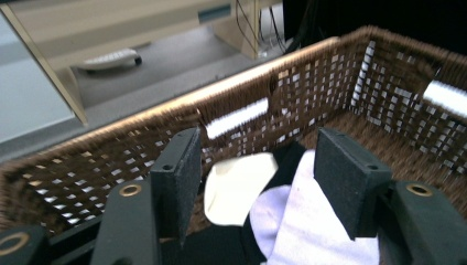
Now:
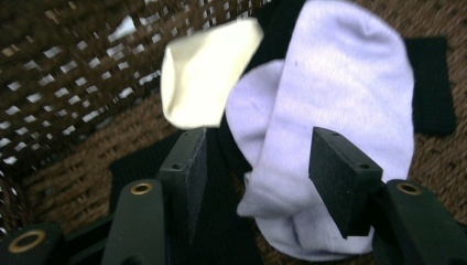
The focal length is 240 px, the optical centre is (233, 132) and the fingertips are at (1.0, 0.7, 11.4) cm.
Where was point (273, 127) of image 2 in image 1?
[282, 230]
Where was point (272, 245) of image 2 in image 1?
out of view
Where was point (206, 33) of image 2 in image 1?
[238, 159]
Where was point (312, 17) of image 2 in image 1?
[308, 162]
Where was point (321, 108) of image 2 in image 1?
[313, 220]
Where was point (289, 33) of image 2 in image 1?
[294, 169]
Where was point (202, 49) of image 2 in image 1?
[234, 169]
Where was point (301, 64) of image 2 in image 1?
[301, 190]
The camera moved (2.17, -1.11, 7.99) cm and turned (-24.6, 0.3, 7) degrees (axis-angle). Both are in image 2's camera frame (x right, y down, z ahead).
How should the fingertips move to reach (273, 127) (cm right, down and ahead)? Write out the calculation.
Match in image 1: (282, 230)
Lens distortion: small
Corrected for the turn = (282, 230) rotated by (24.6, -0.3, -7) degrees = (282, 116)
Parallax in y = 116 - 127 = -11 px
Pixels from centre = 116 - 132 = -16 px
Depth = (focal length · move down - pixels from centre · move ahead) / parallax = (240 · (-1.11) - (-16) · 7.99) / (-11) = (-266.4 - (-127.84)) / (-11) = -138.56 / (-11) = 12.6 cm
Right of the camera = (x - centre x) · depth / focal length = (273 - 233) · 12.6 / 240 = 2.1 cm
Down from the camera = (y - centre y) · depth / focal length = (127 - 132) · 12.6 / 240 = -0.3 cm
From the fingertips = (right, down, depth) - fingertips = (2.1, -0.3, 12.6) - (1.0, 0.7, 11.4) = (1.1, -1.0, 1.2) cm
Is that point where the fingertips would close? maybe
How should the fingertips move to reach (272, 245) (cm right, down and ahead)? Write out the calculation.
Match in image 1: out of view, so can't triangulate
Estimated depth ≈ 13.7 cm
Right of the camera = (x - centre x) · depth / focal length = (272 - 233) · 13.7 / 240 = 2.2 cm
Down from the camera = (y - centre y) · depth / focal length = (245 - 132) · 13.7 / 240 = 6.5 cm
From the fingertips = (right, down, depth) - fingertips = (2.2, 6.5, 13.7) - (1.0, 0.7, 11.4) = (1.2, 5.8, 2.3) cm
Is that point where the fingertips would close? no
